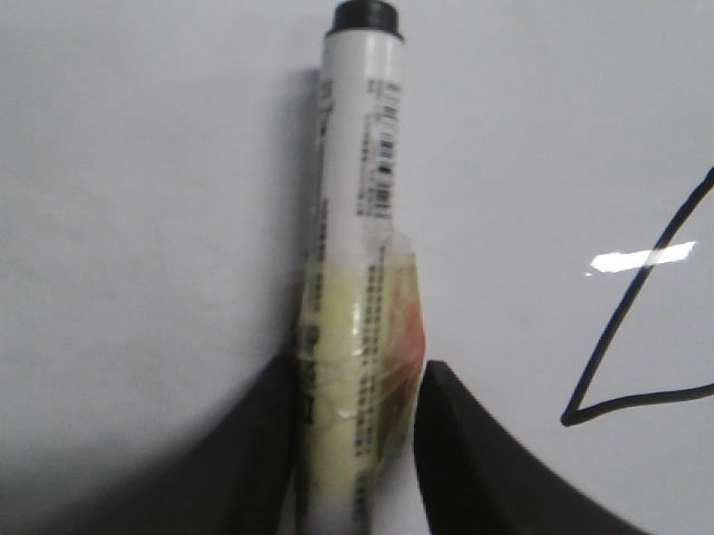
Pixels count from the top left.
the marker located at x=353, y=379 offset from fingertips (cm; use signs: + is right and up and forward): -0.1, 1.6, -1.6
